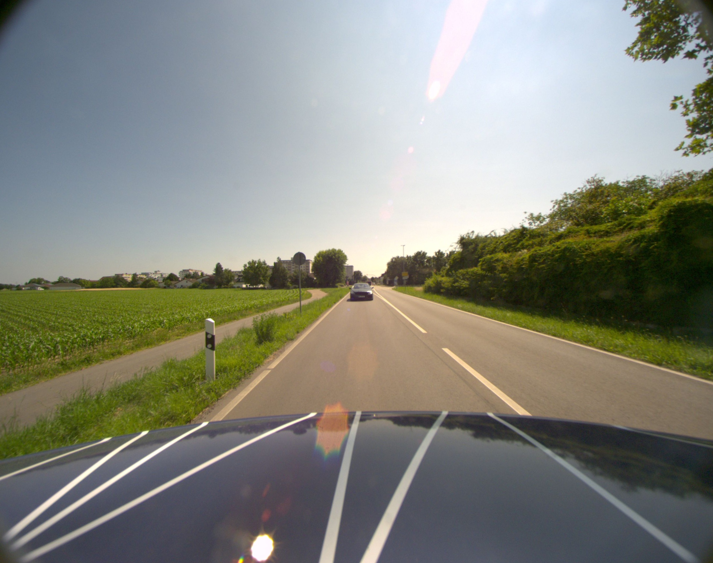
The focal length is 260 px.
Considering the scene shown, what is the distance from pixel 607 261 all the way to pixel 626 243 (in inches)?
25.1

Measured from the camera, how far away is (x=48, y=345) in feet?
30.2

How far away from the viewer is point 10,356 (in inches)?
329

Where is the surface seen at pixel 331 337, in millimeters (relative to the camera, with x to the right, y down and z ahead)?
(-735, 1703, 7772)

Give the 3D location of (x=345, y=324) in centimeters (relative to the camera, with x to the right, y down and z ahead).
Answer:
(-41, 167, 1000)

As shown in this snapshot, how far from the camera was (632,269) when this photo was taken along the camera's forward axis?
283 inches

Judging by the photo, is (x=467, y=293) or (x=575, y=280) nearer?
(x=575, y=280)

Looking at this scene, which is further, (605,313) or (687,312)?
(605,313)

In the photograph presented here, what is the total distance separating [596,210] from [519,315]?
19.0 feet

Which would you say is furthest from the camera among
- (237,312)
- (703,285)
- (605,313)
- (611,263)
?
(237,312)

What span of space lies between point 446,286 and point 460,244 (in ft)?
13.1

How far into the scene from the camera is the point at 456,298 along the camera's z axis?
2075 centimetres

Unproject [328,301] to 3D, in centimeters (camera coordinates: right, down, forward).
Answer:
(-211, 152, 1936)

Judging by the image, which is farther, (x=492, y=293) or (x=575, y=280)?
(x=492, y=293)

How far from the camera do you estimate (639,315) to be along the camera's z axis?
7088 millimetres

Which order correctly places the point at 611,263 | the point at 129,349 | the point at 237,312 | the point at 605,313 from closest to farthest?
1. the point at 611,263
2. the point at 605,313
3. the point at 129,349
4. the point at 237,312

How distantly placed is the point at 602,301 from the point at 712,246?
2.66 meters

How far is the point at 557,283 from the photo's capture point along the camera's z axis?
9905 millimetres

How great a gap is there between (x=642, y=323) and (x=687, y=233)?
8.35 ft

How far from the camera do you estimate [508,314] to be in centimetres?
1095

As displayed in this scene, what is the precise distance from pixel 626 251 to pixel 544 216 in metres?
12.8

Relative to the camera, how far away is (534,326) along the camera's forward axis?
336 inches

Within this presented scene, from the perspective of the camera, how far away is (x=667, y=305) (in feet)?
21.1
